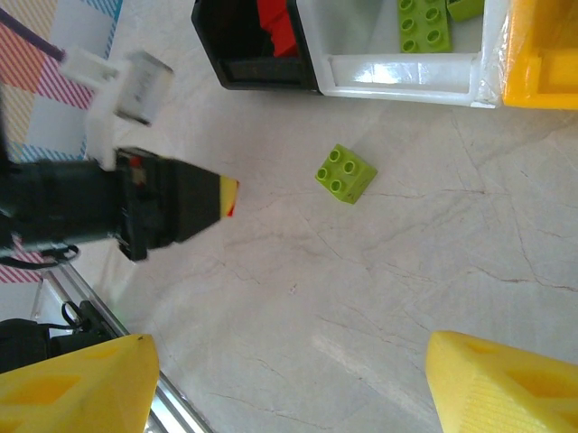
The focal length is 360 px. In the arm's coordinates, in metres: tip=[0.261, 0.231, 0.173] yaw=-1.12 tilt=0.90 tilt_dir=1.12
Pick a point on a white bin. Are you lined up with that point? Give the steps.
White bin: at (406, 73)
Spot straight below the gripper: (450, 315)
Gap right in the picture ≈ 0.000 m
Gap up in the picture ≈ 0.141 m
Picture right, in the arm's axes = (cos(yaw), sin(yaw)) = (cos(-1.12), sin(-1.12)) = (0.436, -0.900)
Picture up, in the arm's axes = (-sin(yaw), cos(yaw)) = (0.900, 0.436)
Move = gap right * picture right + gap up * picture up = 0.000 * (0.436, -0.900) + 0.141 * (0.900, 0.436) = (0.127, 0.061) m
New position = tip + move = (0.261, 0.231) + (0.127, 0.061) = (0.388, 0.292) m
Distance to move = sqrt(0.127^2 + 0.061^2) = 0.141 m
Lined up (within 0.02 m)? 0.141 >= 0.02, so no
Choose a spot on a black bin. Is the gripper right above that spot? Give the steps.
Black bin: at (266, 73)
Spot straight below the gripper: (450, 315)
Gap right in the picture ≈ -0.112 m
Gap up in the picture ≈ 0.190 m
Picture right, in the arm's axes = (cos(yaw), sin(yaw)) = (cos(-1.12), sin(-1.12)) = (0.436, -0.900)
Picture up, in the arm's axes = (-sin(yaw), cos(yaw)) = (0.900, 0.436)
Move = gap right * picture right + gap up * picture up = -0.112 * (0.436, -0.900) + 0.190 * (0.900, 0.436) = (0.122, 0.184) m
New position = tip + move = (0.261, 0.231) + (0.122, 0.184) = (0.383, 0.415) m
Distance to move = sqrt(0.122^2 + 0.184^2) = 0.221 m
Lined up (within 0.02 m)? 0.221 >= 0.02, so no
